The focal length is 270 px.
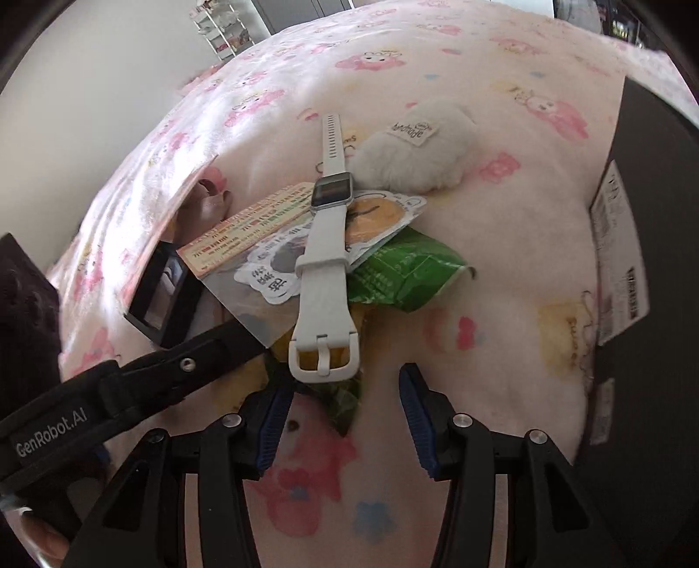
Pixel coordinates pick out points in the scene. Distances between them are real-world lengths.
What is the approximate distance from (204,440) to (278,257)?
8.4 cm

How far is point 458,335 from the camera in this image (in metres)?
0.113

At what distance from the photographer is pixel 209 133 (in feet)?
0.869

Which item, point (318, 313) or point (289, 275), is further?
point (289, 275)

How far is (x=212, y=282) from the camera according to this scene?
0.378ft

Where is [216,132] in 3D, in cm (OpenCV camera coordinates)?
(-15.8, -20.5, 25.8)

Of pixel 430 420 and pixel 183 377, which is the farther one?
pixel 183 377

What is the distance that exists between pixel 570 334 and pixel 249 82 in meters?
0.535

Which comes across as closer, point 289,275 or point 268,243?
point 289,275

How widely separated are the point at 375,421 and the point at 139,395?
0.108 meters

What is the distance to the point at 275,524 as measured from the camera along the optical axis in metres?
0.097

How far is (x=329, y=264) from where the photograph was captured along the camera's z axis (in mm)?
101

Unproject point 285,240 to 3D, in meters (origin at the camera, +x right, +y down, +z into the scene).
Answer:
(-0.029, -0.029, 0.129)

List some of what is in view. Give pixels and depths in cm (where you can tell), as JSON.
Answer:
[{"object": "pink cartoon-print bedspread", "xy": [503, 271], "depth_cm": 11.8}, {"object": "sticker sheet", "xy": [280, 271]}, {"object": "packet", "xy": [406, 275], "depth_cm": 9.5}, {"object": "printed card", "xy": [245, 232], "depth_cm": 14.2}, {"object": "white smartwatch", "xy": [326, 262], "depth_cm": 10.1}]

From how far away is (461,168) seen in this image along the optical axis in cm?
13.4

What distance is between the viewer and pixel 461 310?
11.7 cm

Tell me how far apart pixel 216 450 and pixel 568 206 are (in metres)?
0.210

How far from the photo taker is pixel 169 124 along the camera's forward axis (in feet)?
1.260
